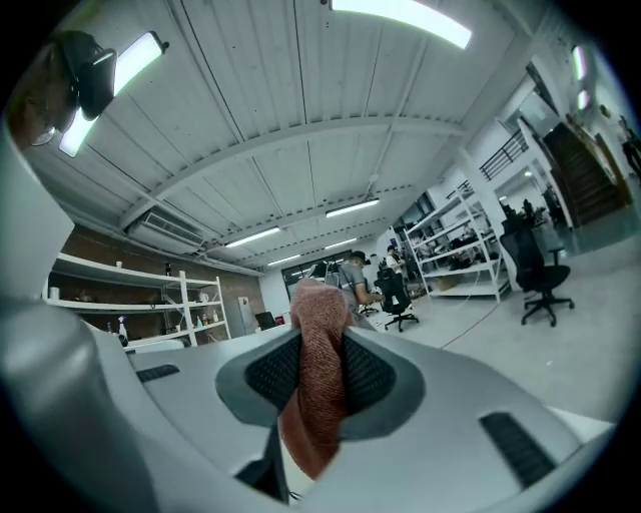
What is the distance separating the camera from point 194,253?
3.21 meters

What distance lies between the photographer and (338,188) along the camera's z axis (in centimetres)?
294.8

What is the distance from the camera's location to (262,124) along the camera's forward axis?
4.318 feet

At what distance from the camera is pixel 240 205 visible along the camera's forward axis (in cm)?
256.2

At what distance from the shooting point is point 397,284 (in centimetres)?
253.8

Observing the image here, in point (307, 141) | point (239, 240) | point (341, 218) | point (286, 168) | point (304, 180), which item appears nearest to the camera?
point (307, 141)

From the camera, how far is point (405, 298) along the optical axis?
8.188ft

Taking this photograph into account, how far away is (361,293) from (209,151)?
236.6cm

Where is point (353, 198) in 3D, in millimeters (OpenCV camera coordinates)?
(762, -1291, 3473)

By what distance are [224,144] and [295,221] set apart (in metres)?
2.17

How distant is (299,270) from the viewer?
5280 millimetres

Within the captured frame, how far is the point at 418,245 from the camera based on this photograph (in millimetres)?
3322

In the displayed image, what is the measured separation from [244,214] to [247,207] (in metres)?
0.25

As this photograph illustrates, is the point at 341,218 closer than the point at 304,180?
No

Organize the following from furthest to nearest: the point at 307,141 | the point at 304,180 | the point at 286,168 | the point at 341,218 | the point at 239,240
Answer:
the point at 341,218 > the point at 239,240 > the point at 304,180 > the point at 286,168 > the point at 307,141

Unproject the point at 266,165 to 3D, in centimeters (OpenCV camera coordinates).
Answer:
(-77.7, -124.1, 192.1)

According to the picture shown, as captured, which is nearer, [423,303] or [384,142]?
[384,142]

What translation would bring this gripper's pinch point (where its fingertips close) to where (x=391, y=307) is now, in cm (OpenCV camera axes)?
(127.5, 93.8, 241.1)

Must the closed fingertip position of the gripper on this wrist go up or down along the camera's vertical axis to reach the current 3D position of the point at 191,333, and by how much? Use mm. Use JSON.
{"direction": "down", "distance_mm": 1296}

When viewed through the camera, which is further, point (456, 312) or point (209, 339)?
point (209, 339)

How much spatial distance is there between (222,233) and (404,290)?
407.5cm

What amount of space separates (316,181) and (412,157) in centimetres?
195.9

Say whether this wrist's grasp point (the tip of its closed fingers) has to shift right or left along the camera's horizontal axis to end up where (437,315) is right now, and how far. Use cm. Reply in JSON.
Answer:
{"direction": "right", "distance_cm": 219.2}

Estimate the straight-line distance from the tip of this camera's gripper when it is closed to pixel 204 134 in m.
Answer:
2.12

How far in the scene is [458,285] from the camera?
8.951 feet

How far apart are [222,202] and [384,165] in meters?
3.03

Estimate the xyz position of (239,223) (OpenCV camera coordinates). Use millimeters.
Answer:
(-1807, -637, 3090)
